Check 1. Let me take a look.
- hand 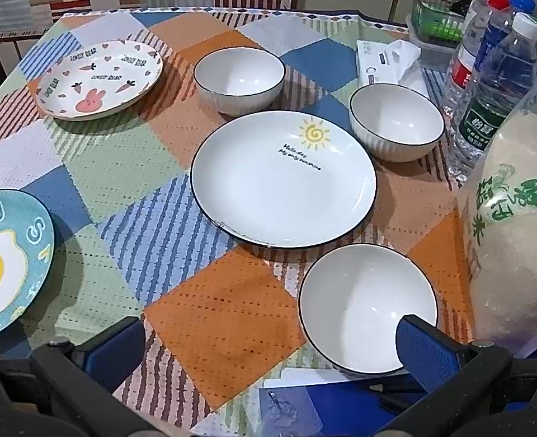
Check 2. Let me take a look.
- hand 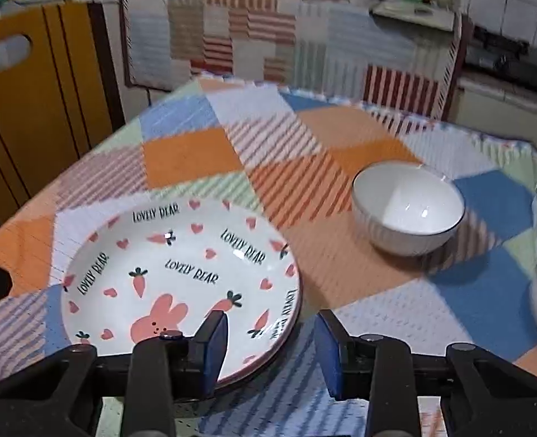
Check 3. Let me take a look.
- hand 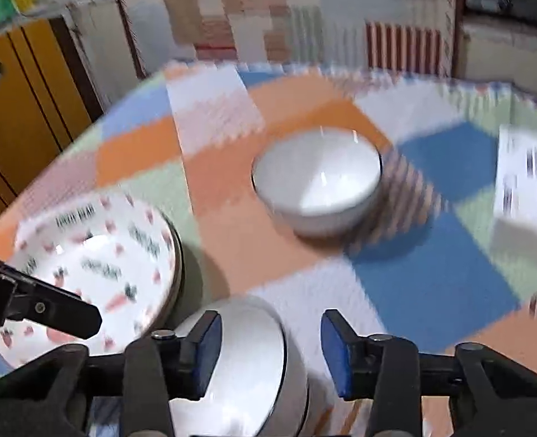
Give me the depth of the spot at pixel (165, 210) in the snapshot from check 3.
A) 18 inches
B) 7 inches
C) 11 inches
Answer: A
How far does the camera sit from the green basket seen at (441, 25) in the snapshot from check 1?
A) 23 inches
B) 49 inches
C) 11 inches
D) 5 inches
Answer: A
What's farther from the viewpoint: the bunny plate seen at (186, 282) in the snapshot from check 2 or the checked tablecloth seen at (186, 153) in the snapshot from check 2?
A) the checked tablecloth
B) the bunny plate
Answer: A
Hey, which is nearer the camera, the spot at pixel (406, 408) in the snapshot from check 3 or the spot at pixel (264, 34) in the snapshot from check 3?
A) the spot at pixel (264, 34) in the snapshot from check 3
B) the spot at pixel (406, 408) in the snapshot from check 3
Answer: B
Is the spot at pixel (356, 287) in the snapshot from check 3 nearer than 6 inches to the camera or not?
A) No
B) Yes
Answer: A
